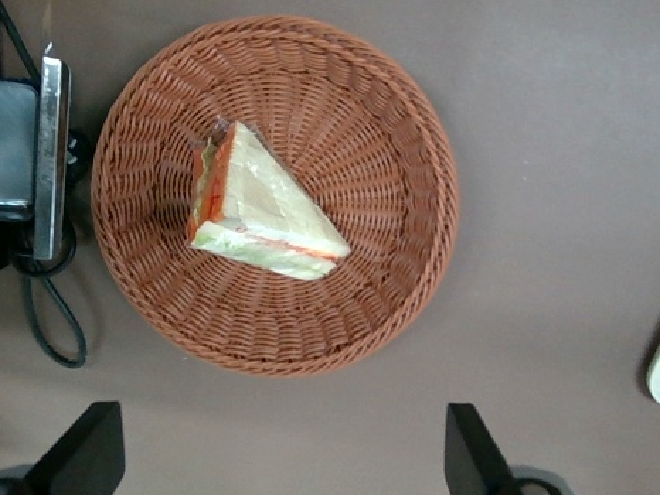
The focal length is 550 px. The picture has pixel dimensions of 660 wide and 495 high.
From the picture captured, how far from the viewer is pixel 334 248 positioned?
45.2 cm

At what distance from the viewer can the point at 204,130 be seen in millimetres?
455

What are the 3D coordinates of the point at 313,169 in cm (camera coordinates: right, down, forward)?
(-1.4, -6.6, 46.0)

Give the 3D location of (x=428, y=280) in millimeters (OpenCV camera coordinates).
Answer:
(80, 27, 447)

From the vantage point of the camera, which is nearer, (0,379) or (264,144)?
(264,144)

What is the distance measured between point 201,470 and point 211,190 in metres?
0.33

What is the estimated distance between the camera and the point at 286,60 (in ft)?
1.40

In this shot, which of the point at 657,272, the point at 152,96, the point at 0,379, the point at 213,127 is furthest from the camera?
the point at 0,379

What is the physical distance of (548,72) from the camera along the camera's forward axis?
0.45 meters

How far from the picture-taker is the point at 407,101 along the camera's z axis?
403 mm

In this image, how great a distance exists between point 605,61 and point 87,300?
507mm

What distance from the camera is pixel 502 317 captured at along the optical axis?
1.698 feet

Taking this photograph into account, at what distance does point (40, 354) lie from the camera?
54.0 centimetres

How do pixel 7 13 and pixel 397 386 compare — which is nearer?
pixel 7 13

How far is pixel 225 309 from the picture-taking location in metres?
0.50

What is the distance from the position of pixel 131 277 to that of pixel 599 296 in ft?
1.38

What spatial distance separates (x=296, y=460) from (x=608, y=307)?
341mm

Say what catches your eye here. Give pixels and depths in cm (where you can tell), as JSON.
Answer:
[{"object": "sandwich", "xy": [258, 211], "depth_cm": 38.4}, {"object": "black cable", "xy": [50, 314]}, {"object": "round reddish-brown basket", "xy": [383, 159], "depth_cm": 46.0}]
